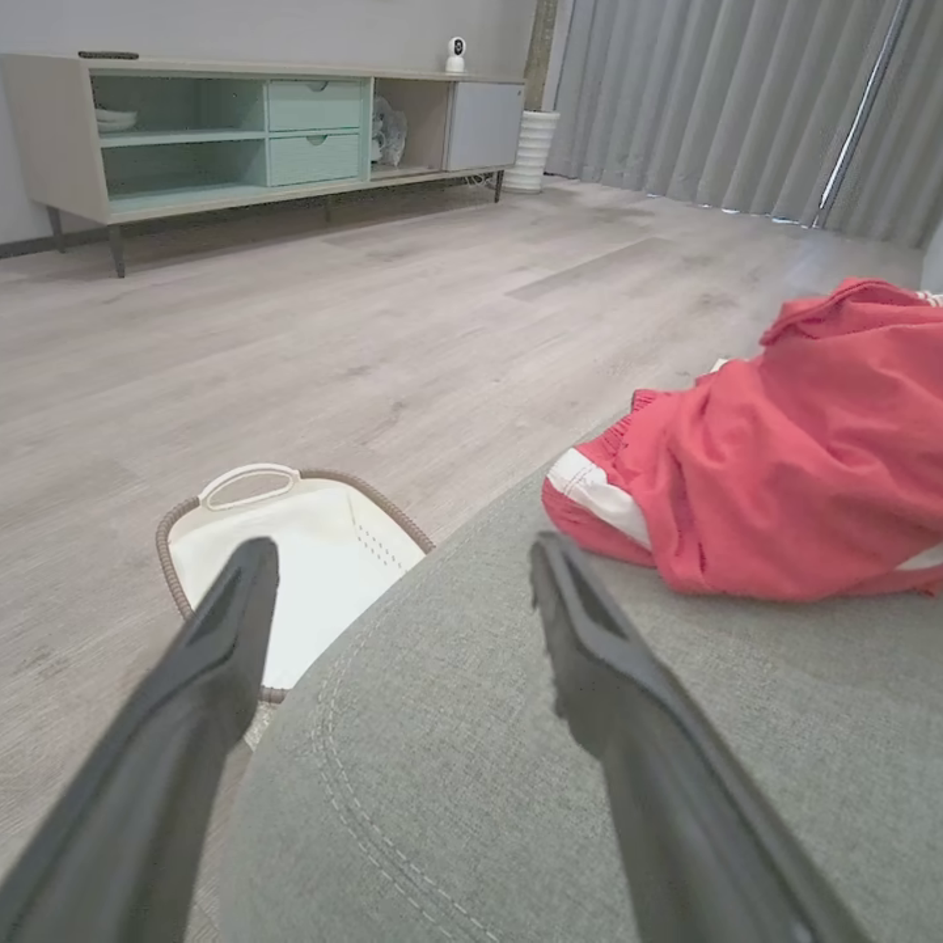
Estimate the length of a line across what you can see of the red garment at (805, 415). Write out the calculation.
Actual span ~ 13.0 cm
Endpoints: (778, 317), (856, 593)
Span in pixels = sqrt((856 - 778)**2 + (593 - 317)**2) = 287 px
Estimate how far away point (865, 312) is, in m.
0.274
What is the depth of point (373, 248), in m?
2.180
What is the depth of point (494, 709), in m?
0.245
